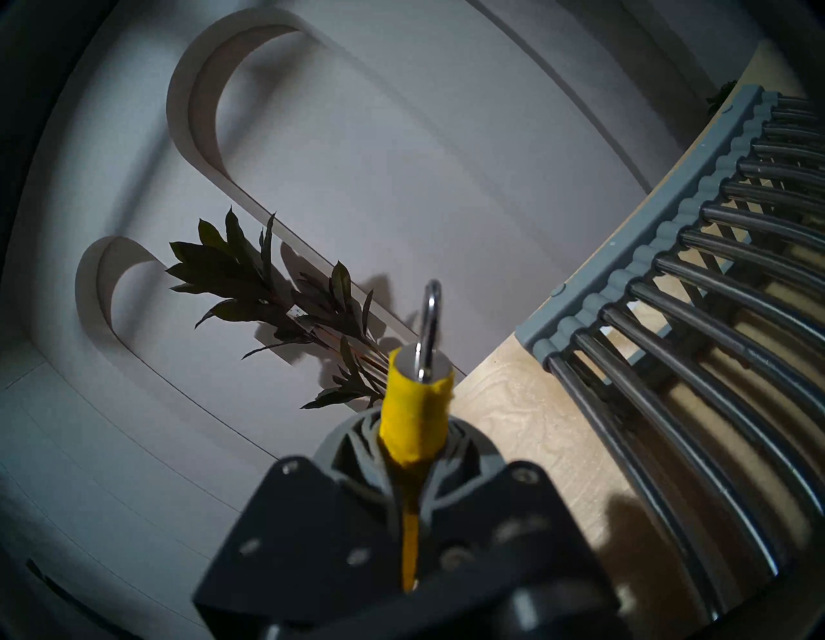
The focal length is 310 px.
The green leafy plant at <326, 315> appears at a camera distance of 1381 millimetres.
